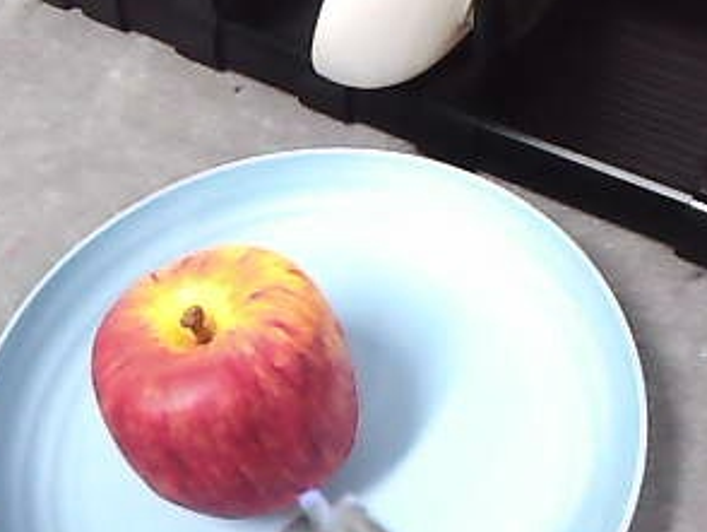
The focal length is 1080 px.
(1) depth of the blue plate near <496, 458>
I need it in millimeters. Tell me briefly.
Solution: The blue plate near <496, 458> has a depth from the camera of 322 millimeters.
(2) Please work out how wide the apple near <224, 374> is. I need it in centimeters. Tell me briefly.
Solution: The apple near <224, 374> has a width of 6.6 centimeters.
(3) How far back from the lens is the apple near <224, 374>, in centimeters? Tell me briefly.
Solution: From the lens, the apple near <224, 374> is about 27.0 centimeters away.
